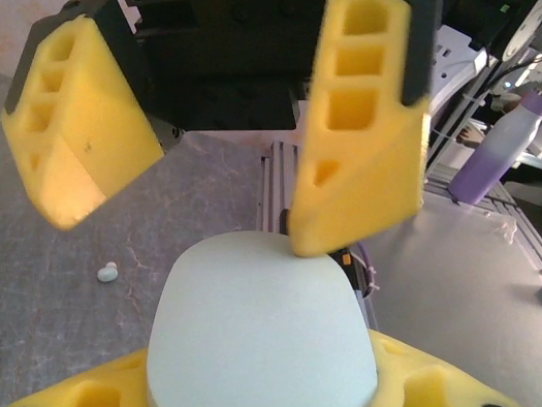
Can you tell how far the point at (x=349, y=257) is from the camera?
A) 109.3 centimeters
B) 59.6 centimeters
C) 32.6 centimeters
B
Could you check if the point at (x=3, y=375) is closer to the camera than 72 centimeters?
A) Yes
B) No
A
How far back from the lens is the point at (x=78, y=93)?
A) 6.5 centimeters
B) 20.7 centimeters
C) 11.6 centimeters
C
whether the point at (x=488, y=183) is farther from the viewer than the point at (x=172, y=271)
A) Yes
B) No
A
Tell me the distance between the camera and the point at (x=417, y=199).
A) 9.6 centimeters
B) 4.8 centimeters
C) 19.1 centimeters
A
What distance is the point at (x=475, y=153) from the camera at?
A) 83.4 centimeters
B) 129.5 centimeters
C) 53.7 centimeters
A
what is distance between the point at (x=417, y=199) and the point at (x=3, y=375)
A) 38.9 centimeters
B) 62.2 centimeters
A
